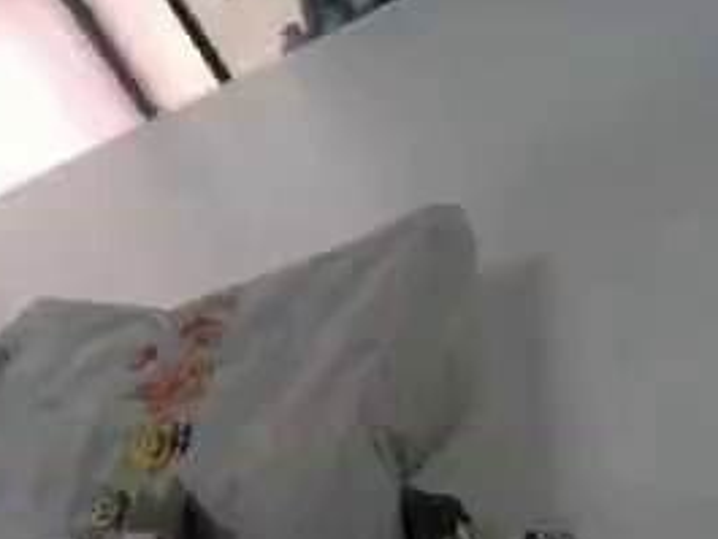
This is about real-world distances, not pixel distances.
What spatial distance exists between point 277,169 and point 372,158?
0.06m

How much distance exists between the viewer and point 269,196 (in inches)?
15.34

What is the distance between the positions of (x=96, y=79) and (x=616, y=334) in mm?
2223

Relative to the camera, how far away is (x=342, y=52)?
47.8 centimetres

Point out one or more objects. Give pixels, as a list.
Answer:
- grey shirt (266,372)

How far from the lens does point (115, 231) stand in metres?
0.45

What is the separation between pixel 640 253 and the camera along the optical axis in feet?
0.80

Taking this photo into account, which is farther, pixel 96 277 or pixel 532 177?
pixel 96 277

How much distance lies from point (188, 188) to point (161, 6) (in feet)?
5.79

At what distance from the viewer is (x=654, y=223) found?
0.25 m

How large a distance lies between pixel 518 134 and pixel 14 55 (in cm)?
221.9

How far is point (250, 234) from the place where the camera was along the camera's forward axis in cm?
37.0

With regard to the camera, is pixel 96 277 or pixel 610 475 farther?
pixel 96 277

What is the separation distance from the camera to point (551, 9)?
0.39 m

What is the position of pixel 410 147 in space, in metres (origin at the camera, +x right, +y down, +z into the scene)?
(0.019, -0.047, 0.356)

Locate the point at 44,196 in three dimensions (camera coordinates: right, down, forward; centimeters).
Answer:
(-20.2, -4.7, 56.5)

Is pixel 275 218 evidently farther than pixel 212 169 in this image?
No

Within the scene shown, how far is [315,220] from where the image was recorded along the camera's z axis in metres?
0.35
